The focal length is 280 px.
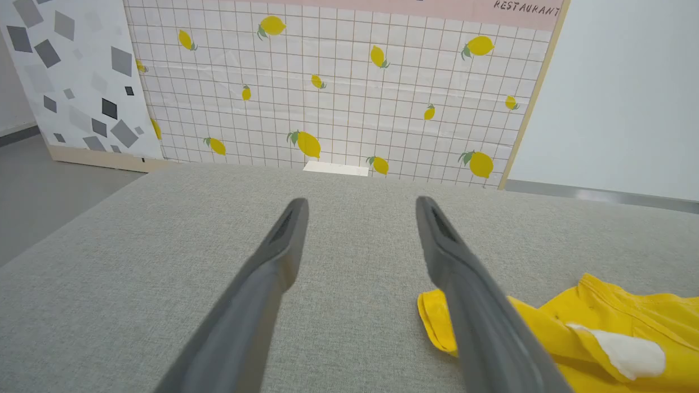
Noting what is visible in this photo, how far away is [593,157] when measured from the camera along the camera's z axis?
40.11 inches

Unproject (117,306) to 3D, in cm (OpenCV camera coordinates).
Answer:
(-18.5, 8.8, 21.6)

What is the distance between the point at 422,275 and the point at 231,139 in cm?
90.1

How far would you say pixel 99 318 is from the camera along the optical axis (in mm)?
206

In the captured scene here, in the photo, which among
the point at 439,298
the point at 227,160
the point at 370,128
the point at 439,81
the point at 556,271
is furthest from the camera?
the point at 227,160

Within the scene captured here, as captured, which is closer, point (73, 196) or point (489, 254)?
point (489, 254)

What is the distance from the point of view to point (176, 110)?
36.58 inches

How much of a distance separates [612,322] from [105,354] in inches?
14.93

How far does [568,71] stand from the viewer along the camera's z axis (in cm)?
88.0

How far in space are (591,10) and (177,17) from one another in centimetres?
125.6

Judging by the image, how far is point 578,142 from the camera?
997mm

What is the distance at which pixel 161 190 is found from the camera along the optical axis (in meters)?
0.372

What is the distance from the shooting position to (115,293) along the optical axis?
226 millimetres

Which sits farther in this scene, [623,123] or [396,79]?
[623,123]

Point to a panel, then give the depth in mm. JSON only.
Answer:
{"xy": [66, 67], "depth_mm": 882}

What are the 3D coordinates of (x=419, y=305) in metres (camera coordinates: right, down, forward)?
(0.056, 0.088, 0.224)

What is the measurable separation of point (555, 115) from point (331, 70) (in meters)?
0.814

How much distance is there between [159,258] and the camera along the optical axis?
0.260 metres
